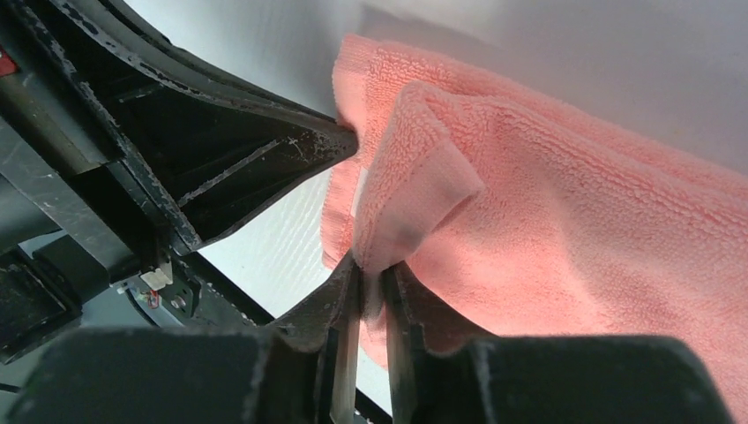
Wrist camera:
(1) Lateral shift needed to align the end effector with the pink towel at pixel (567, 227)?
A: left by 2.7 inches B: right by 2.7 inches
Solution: B: right by 2.7 inches
